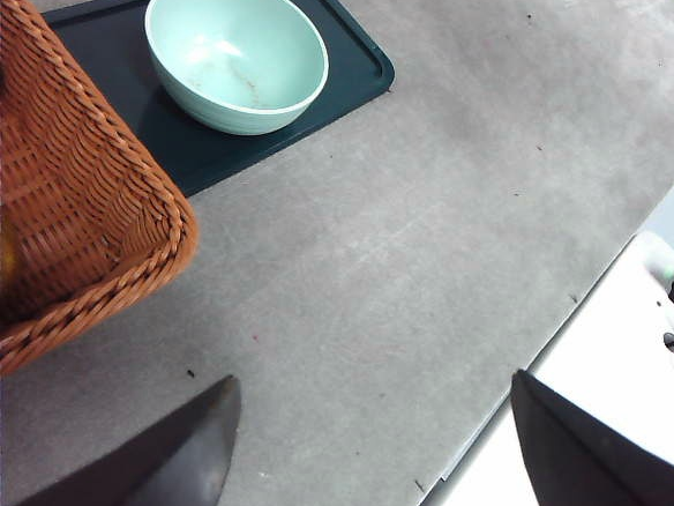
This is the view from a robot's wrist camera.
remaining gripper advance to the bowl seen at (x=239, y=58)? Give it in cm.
around 34 cm
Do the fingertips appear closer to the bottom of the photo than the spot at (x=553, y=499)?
no
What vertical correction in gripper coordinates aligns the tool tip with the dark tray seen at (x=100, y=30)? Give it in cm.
up: 9 cm
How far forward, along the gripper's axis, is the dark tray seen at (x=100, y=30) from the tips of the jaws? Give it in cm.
around 31 cm
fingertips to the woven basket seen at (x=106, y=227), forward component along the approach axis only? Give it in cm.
around 19 cm
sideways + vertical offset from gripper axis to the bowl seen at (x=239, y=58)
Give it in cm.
left: 11 cm; up: 8 cm
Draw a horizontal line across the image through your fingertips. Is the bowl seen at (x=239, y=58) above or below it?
above
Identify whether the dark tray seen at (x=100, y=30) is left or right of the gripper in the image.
left
